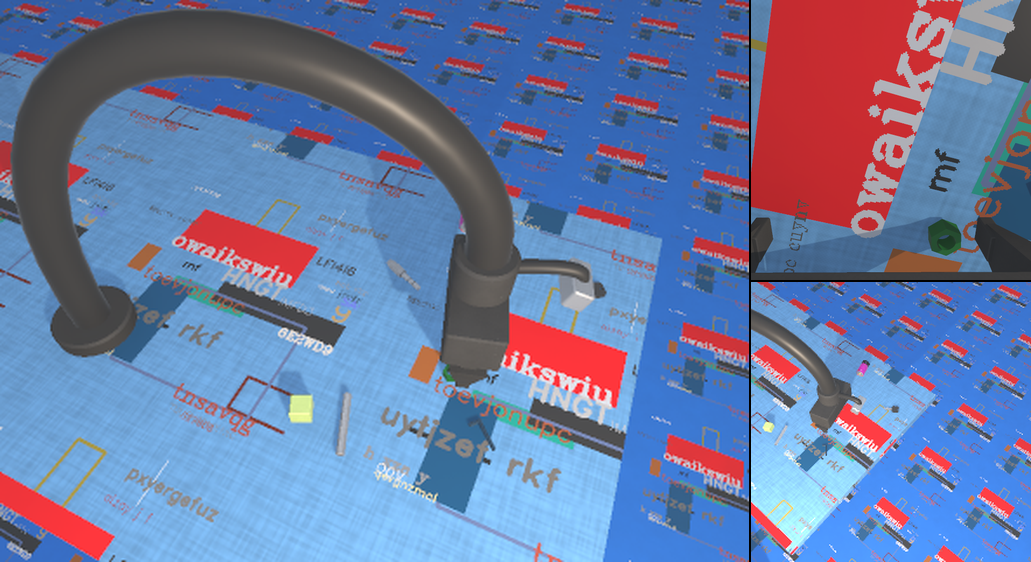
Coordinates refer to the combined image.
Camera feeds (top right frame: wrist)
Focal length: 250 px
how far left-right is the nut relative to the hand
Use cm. 4.1 to the right
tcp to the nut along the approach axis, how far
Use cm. 0.9
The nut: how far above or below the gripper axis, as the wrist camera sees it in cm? 1.7 down
